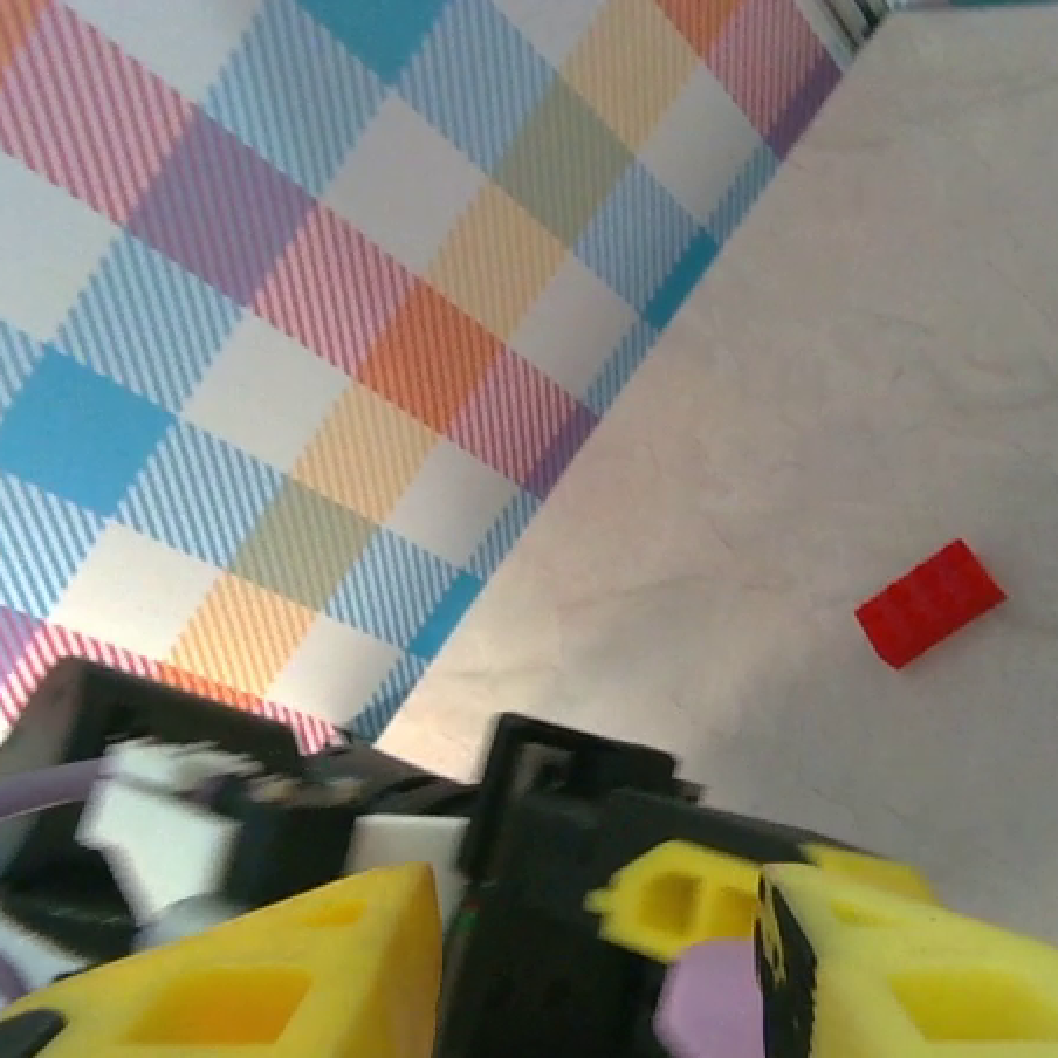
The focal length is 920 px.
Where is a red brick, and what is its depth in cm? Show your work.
Pixel: (930, 602)
Endpoints: (869, 643), (985, 567)
Size in the image = sqrt((985 - 869)^2 + (643 - 567)^2) = 139 px
Actual size: about 6.4 cm
Distance from the camera = focal length * actual size / size in the image = 920 * 6.4 / 139 = 42.4 cm
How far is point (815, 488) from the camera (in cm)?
54.6
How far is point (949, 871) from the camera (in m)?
0.403
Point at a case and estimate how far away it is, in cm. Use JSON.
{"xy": [710, 1031], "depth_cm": 11.4}
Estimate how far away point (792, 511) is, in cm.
54.9
